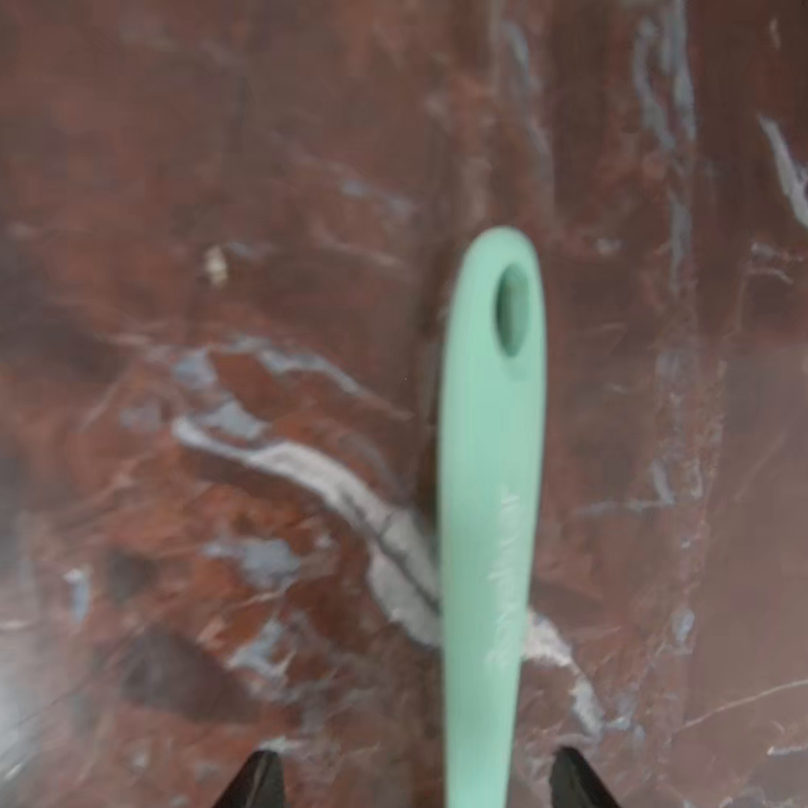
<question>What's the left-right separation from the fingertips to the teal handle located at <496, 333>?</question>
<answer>About 1.3 centimeters right.</answer>
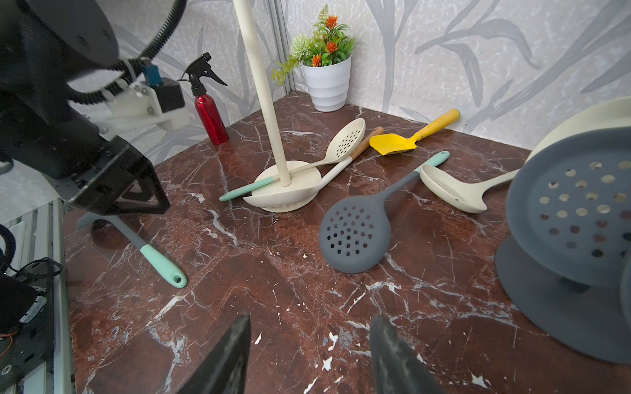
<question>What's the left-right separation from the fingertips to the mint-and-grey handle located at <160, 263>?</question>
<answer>About 22.7 centimeters left.</answer>
